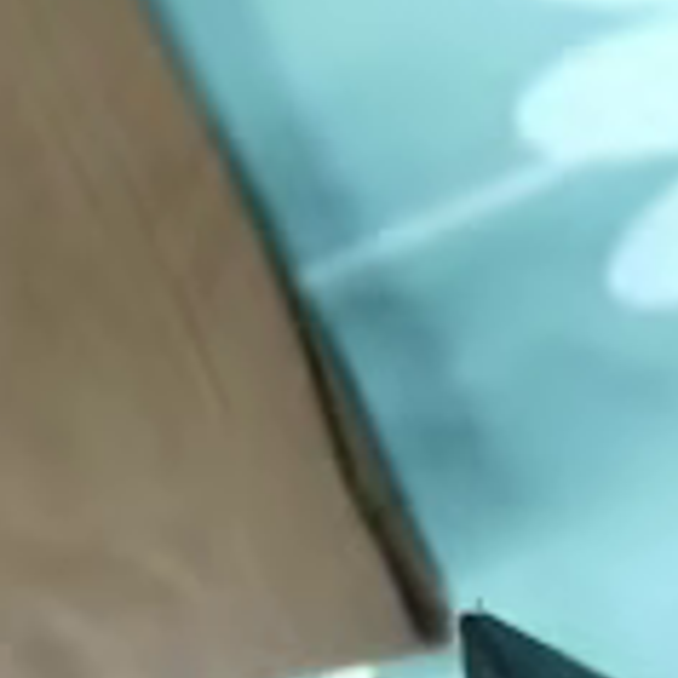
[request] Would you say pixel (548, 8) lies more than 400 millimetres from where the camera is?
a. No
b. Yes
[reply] a
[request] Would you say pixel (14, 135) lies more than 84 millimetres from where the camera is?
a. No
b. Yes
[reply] b
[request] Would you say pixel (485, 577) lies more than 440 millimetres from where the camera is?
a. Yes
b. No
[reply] b
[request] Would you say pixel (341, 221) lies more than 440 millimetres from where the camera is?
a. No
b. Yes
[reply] a
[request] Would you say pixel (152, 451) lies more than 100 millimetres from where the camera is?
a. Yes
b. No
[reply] a
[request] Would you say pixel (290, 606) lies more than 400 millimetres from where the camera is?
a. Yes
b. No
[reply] b
